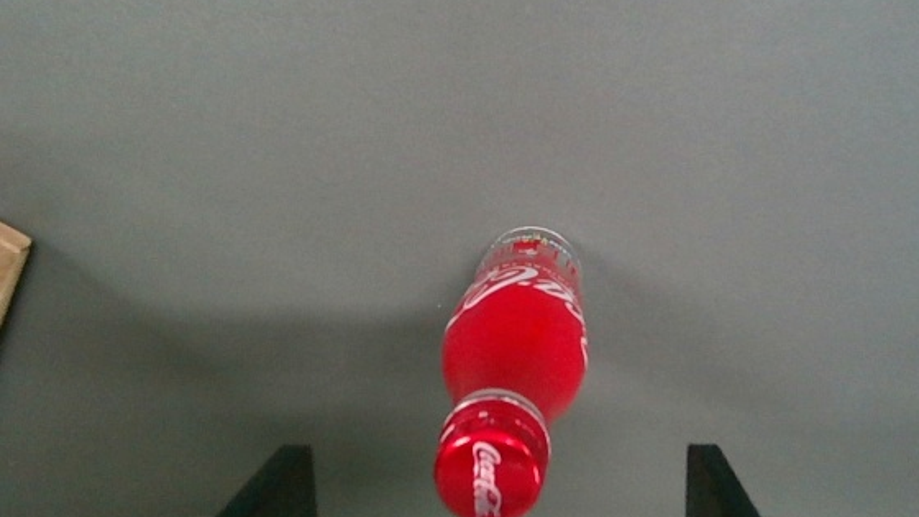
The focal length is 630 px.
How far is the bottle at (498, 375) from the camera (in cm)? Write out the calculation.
Physical size ≈ 4.5 cm
Opposite edges: (444, 372), (581, 381)
Apparent size = sqrt((581 - 444)^2 + (381 - 372)^2) = 137 px
Depth = focal length * physical size / apparent size = 630 * 4.5 / 137 = 20.7 cm
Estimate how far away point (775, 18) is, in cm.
30.5
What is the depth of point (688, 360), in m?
0.344
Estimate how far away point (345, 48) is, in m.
0.311
